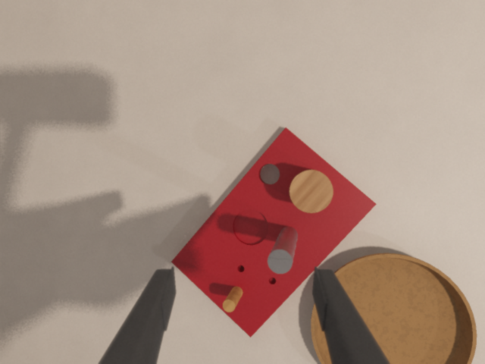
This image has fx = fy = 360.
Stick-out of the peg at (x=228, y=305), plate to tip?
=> Roughly 25 mm.
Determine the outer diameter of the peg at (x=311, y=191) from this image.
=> Roughly 24 mm.
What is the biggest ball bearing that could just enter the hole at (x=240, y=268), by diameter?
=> Roughly 5 mm.
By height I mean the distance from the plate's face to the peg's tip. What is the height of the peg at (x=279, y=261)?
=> Roughly 67 mm.
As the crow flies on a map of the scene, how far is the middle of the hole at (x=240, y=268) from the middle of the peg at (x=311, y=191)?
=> Roughly 72 mm.
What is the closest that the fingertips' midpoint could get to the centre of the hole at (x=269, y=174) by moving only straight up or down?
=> Roughly 35 mm.
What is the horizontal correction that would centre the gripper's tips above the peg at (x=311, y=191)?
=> Roughly 34 mm.
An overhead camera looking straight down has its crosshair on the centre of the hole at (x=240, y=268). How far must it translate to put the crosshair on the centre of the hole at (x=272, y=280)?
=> Roughly 23 mm.
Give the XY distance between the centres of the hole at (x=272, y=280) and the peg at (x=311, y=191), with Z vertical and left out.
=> Roughly 67 mm.
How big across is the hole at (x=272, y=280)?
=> Roughly 5 mm.
